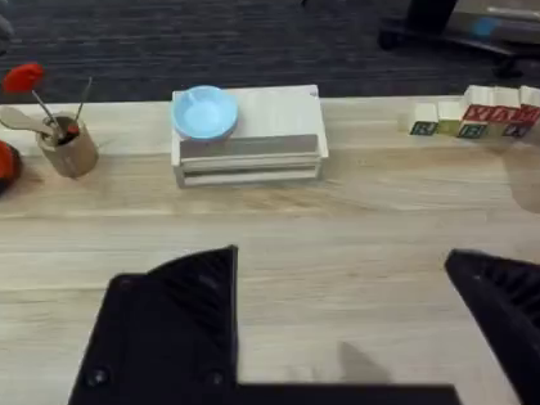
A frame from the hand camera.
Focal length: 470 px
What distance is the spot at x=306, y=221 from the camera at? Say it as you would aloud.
Fifty-eight centimetres
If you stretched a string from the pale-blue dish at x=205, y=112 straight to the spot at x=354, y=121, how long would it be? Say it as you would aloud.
Twenty-one centimetres
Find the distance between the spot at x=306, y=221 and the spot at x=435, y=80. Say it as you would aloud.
One hundred fifty-two centimetres
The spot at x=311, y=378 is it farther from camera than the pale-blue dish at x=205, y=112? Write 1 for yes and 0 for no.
0
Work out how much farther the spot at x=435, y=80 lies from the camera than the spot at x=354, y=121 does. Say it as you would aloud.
One hundred twenty-three centimetres
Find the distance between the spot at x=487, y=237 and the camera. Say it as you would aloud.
Fifty-eight centimetres
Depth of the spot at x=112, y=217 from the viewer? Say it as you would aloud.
Fifty-seven centimetres
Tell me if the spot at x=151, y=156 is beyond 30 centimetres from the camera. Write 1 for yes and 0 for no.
1
